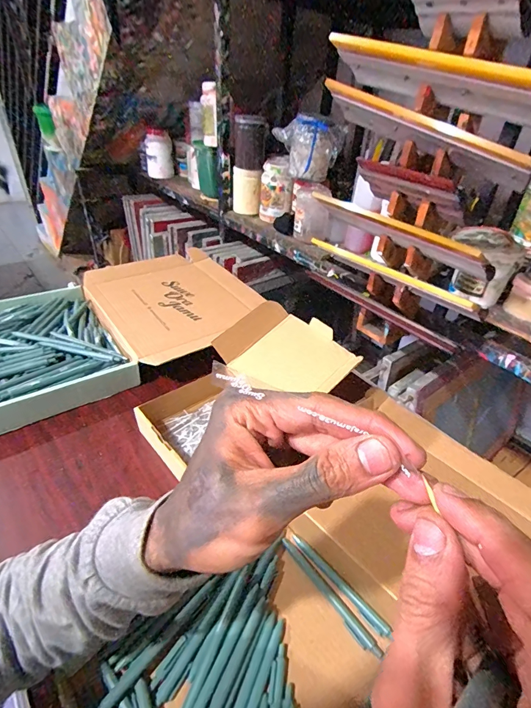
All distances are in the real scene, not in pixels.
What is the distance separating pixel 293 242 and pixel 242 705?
94.6 centimetres

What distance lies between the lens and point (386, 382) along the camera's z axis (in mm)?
808

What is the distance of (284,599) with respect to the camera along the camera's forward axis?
1.300 ft

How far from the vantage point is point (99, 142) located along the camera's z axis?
4.455ft

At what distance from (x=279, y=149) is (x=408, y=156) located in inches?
23.80

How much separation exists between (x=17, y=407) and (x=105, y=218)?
150.0 cm

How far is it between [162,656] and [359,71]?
845 millimetres

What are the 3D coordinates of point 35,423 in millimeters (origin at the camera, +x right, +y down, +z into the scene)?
(-334, 101, 565)

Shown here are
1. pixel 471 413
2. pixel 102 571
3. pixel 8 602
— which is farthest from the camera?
pixel 471 413

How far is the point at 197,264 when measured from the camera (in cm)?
89.6

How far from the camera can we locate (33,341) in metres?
0.647

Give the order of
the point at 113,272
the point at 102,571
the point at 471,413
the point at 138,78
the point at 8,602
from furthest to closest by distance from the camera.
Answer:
the point at 138,78 > the point at 471,413 > the point at 113,272 > the point at 8,602 > the point at 102,571

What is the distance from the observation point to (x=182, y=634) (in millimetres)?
361

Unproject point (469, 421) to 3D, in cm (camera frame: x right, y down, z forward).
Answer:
(55.1, 18.2, 96.1)

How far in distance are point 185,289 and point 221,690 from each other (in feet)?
2.133

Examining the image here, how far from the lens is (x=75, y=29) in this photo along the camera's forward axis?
3.551ft

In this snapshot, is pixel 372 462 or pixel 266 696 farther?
pixel 266 696

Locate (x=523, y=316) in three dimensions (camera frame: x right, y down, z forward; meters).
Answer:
(0.536, -0.078, 0.730)

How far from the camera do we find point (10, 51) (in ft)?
6.064

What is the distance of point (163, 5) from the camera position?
0.949 metres

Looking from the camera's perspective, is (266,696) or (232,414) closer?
(232,414)

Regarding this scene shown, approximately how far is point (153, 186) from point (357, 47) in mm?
1179

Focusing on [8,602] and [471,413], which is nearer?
[8,602]
